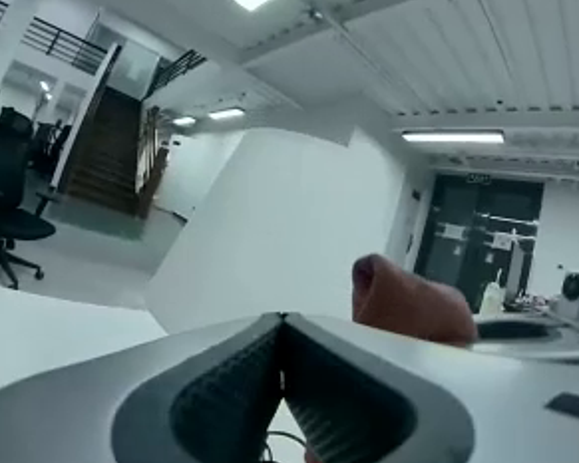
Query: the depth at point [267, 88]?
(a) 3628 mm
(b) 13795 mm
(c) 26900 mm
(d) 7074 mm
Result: a
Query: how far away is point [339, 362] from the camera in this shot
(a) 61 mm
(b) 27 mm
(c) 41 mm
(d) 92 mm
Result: d
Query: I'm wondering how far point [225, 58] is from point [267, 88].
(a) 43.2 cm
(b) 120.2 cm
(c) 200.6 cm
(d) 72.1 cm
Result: d
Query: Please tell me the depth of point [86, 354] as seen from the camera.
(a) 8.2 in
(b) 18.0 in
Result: b
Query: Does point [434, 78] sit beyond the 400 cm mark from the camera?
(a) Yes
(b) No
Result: b
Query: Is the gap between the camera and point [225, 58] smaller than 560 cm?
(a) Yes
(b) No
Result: a
